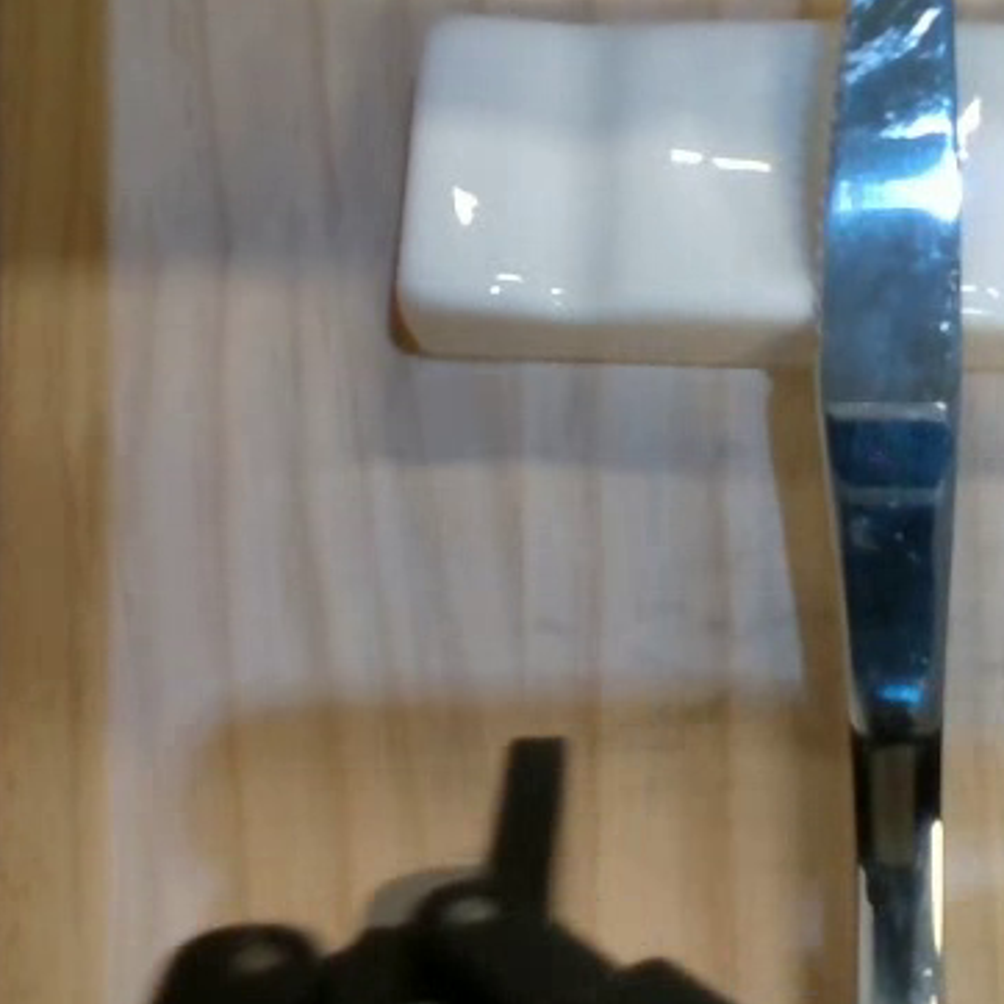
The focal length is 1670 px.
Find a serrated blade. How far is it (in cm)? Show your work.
Position in the image: (888, 328)
Endpoints: (827, 446), (952, 446)
Size in pixels = 952 - 827 = 125 px
True size ~ 1.5 cm
Distance = focal length * true size / size in pixels = 1670 * 1.5 / 125 = 20.0 cm
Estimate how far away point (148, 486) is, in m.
0.228
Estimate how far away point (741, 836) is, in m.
0.219
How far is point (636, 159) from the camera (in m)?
0.209
